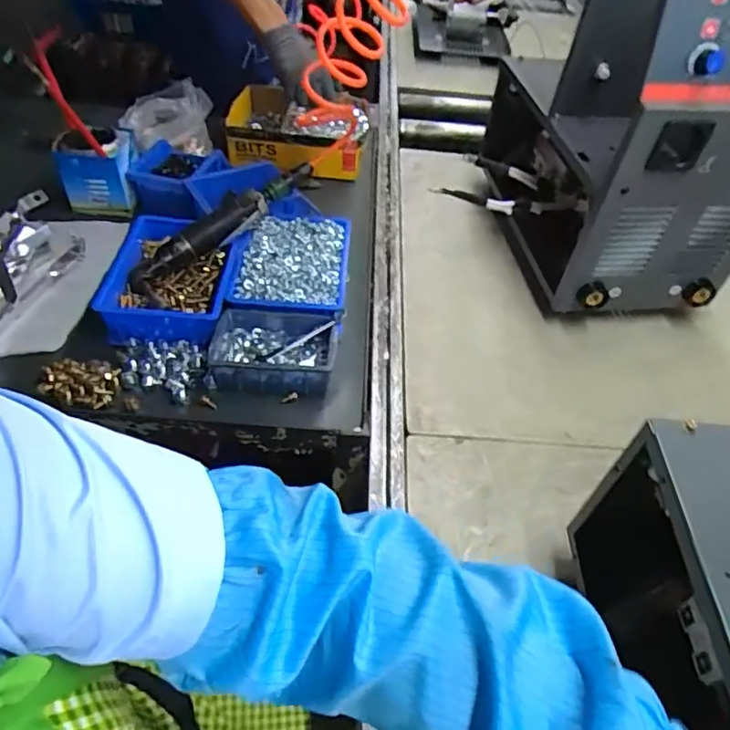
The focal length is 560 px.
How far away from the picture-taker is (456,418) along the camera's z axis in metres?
0.68

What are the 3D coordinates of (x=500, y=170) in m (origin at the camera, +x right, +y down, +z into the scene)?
(0.220, -0.317, 0.907)

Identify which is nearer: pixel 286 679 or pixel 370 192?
pixel 286 679

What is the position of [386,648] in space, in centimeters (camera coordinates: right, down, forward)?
(1.0, 12.8, 25.2)

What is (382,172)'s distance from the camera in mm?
1069

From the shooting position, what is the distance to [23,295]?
73.3 cm

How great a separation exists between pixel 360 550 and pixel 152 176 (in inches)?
30.32

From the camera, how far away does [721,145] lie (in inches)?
24.19

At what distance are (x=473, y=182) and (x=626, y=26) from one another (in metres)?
0.41

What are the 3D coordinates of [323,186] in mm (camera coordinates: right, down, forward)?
(-75, -324, 1012)

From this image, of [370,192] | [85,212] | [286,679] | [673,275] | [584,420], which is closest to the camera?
[286,679]

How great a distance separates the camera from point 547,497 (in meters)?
0.62

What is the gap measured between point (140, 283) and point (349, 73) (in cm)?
38.0

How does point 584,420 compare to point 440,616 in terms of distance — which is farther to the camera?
point 584,420

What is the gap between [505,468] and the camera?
639mm

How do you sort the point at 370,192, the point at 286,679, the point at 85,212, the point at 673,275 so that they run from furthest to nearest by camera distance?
1. the point at 370,192
2. the point at 85,212
3. the point at 673,275
4. the point at 286,679

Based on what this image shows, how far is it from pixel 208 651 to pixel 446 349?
0.56 m

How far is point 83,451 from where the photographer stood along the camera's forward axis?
0.24 m

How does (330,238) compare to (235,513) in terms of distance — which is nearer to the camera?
(235,513)

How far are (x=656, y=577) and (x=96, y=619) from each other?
1.449ft

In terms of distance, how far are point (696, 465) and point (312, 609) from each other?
1.055 feet

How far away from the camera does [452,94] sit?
4.559 ft

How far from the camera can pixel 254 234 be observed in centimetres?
78.2
